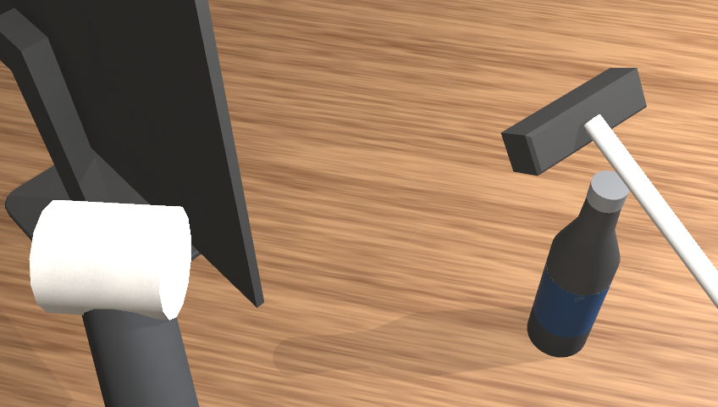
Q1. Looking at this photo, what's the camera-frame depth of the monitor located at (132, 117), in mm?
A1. approx. 638mm

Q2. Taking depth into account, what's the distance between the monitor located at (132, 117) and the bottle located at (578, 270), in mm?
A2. approx. 391mm

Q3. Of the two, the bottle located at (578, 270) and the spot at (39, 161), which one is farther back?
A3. the spot at (39, 161)

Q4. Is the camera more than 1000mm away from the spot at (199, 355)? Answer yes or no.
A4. no

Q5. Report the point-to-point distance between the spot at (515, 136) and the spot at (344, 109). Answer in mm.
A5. approx. 586mm

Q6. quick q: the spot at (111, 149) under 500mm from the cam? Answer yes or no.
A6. no

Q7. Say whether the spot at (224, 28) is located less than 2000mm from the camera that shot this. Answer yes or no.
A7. yes

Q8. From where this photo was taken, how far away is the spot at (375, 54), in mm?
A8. approx. 1085mm

